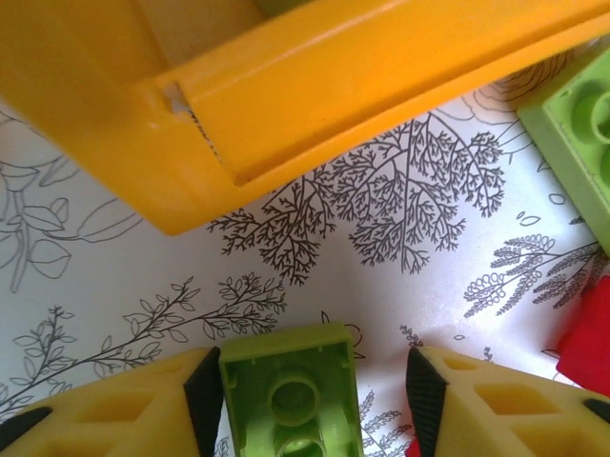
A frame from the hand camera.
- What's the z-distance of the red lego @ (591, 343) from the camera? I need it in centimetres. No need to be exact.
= 10
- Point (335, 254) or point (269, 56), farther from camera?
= point (335, 254)
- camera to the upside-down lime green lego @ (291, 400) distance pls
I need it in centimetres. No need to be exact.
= 9
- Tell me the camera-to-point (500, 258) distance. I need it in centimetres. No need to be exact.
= 11
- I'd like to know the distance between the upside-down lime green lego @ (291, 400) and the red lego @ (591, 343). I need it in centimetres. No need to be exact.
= 9
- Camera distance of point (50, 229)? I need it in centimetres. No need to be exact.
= 9
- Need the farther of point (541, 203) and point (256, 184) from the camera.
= point (541, 203)
